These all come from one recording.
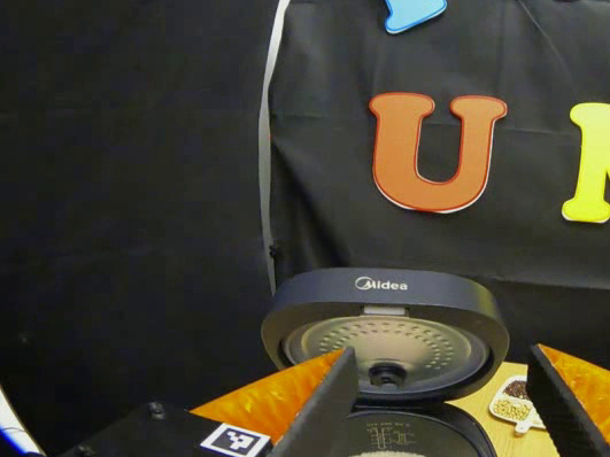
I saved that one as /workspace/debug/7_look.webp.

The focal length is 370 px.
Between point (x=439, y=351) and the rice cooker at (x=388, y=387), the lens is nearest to point (x=439, y=351).
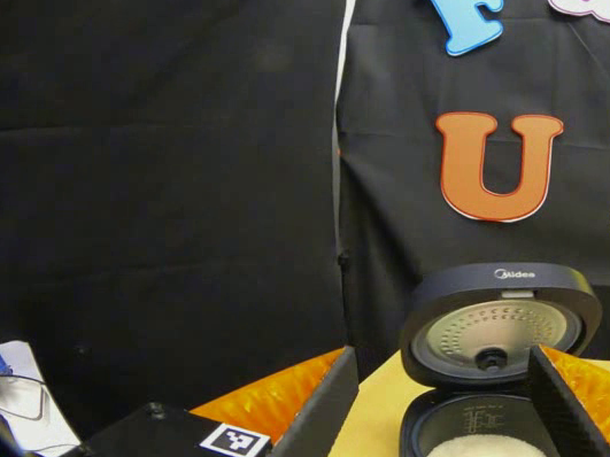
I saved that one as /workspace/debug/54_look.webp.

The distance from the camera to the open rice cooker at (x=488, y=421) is 410 mm.
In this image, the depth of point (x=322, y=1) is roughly 837 mm.
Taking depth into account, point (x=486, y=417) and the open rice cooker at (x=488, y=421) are 13 mm apart.
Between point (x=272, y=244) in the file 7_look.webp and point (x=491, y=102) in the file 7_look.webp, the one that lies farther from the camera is point (x=272, y=244) in the file 7_look.webp.
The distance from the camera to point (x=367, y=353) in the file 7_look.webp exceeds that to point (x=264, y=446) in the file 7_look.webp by 269 mm.
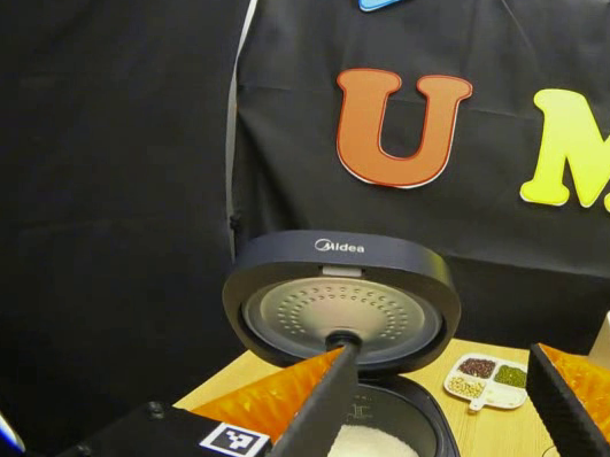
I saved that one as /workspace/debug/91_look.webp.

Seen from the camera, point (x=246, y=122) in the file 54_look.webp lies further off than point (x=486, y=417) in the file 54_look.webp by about 395 mm.
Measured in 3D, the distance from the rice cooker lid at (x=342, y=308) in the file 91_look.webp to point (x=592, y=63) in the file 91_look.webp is 756 mm.
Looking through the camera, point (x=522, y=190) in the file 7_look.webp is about 652 mm away.
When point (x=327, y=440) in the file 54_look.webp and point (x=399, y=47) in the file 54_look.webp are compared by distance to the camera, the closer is point (x=327, y=440) in the file 54_look.webp.
